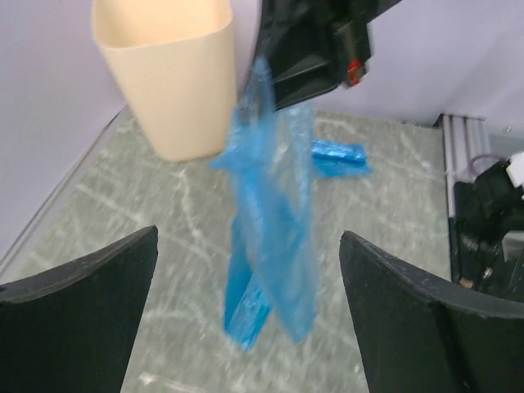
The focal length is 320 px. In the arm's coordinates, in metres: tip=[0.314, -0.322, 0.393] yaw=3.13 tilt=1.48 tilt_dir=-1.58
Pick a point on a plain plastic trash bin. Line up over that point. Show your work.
Plain plastic trash bin: pixel (168, 51)
Where the gripper would land: (270, 358)
Error right in the picture ≈ -0.134 m
Error up in the picture ≈ 0.351 m
Picture right, in the arm's axes = (cos(yaw), sin(yaw)) = (cos(3.13), sin(3.13)) = (-1.000, 0.012)
Picture up, in the arm's axes = (-sin(yaw), cos(yaw)) = (-0.012, -1.000)
Move = error right × picture right + error up × picture up = -0.134 × (-1.000, 0.012) + 0.351 × (-0.012, -1.000) = (0.130, -0.353) m
New position = tip + move = (0.314, -0.322) + (0.130, -0.353) = (0.444, -0.675) m
Length of the move = √(0.130² + (-0.353)²) = 0.376 m
Already lined up (within 0.02 m)? 0.376 ≥ 0.02, so no
